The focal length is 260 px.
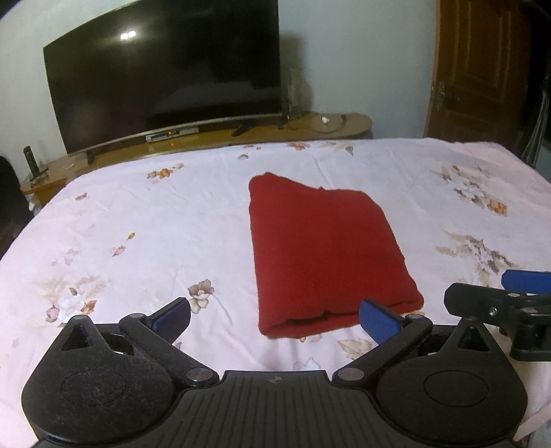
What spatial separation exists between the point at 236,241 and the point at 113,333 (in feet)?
1.106

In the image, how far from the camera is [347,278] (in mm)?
299

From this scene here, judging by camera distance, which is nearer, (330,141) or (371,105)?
(330,141)

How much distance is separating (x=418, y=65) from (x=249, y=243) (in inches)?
61.45

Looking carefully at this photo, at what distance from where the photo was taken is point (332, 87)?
123.2 cm

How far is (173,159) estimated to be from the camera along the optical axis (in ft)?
2.256

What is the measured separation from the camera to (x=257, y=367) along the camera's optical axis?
0.839 feet

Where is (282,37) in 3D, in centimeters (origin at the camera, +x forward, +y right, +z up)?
(103.2, 3.9, 103.1)

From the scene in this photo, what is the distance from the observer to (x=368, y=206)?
393mm

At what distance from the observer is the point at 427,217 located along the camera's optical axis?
45.3cm

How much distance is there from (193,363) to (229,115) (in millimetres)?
1184

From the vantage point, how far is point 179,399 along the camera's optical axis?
0.166 feet

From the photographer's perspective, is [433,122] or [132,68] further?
[433,122]

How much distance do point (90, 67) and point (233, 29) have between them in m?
0.702

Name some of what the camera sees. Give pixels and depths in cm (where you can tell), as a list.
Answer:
- brown panelled wooden door (482, 69)
- small set-top box (172, 133): 109.6 cm
- large dark curved television (165, 76): 89.7 cm
- long wooden TV bench (220, 138): 104.8 cm
- dark red knit garment (320, 255): 31.8 cm

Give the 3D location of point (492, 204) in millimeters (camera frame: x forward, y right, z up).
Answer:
(484, 563, 86)

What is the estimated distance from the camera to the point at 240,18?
764 millimetres

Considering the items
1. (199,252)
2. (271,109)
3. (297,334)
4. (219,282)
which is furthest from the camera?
(271,109)
